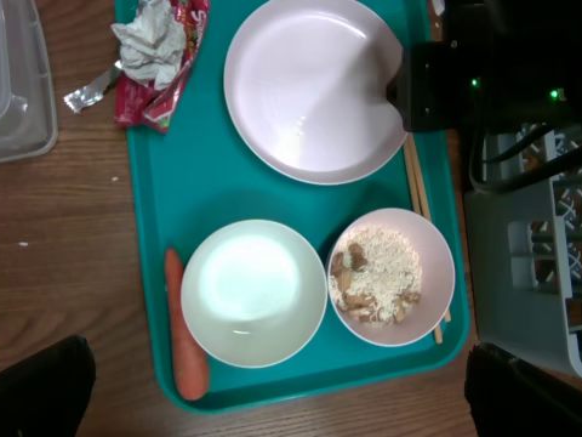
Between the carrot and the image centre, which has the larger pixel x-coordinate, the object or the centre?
the centre

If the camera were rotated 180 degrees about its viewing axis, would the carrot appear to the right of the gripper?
yes

